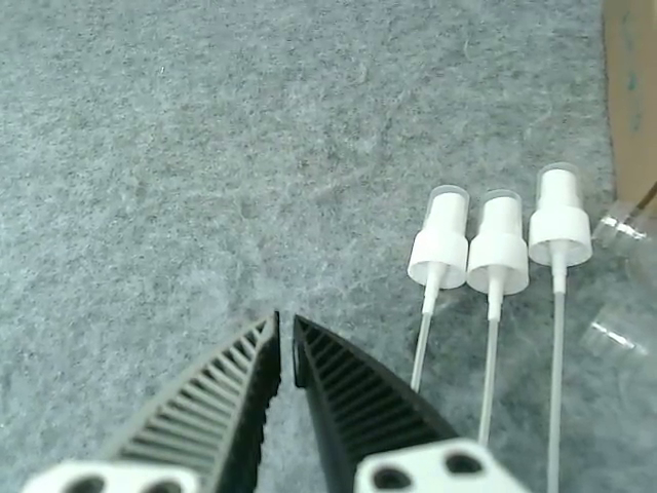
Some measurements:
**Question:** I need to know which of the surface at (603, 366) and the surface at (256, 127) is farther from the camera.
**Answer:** surface at (256, 127)

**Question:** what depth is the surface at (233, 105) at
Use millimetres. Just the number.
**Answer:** 283

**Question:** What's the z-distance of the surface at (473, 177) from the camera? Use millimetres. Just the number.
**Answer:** 238

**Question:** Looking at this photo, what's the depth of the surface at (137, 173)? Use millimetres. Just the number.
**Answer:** 263

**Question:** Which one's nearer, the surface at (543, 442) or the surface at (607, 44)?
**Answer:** surface at (543, 442)

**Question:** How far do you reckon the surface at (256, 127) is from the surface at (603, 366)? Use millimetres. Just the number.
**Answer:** 211

